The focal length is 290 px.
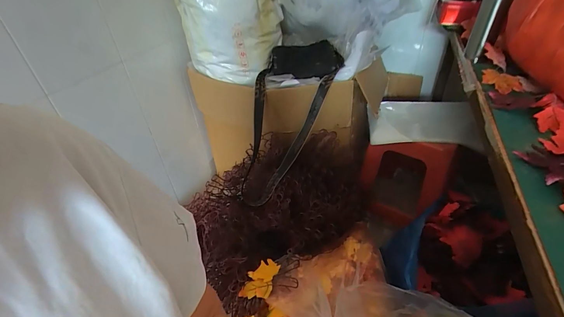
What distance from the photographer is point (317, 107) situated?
953 millimetres

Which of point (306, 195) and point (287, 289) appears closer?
point (287, 289)

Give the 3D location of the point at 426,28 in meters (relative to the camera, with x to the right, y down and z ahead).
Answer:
(0.589, -0.529, 1.167)

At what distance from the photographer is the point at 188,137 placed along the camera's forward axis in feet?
5.011

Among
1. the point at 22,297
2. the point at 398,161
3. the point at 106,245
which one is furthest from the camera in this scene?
the point at 398,161

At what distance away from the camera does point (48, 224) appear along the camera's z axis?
0.157m

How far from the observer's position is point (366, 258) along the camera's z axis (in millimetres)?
820

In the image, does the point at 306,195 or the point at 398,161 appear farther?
the point at 398,161

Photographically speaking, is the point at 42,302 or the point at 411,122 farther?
the point at 411,122

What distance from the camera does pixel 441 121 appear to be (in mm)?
1024

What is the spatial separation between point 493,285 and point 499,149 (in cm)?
50.4

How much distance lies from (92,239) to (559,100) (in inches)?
30.73

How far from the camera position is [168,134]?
1603 millimetres

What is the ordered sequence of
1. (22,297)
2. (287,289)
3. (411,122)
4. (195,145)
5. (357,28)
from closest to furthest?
(22,297) < (287,289) < (357,28) < (411,122) < (195,145)

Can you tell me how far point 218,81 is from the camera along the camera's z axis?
3.454 feet

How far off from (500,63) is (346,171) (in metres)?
0.624

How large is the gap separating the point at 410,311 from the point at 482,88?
20.53 inches

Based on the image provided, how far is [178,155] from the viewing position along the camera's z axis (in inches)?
65.51

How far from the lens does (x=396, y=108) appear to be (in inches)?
44.00

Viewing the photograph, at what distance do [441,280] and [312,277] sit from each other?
38.1 cm

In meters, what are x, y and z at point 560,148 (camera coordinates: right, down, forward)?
(0.462, -0.016, 0.475)

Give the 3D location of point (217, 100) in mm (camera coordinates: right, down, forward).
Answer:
(-262, -235, 1169)

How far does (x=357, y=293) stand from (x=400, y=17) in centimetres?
107.9
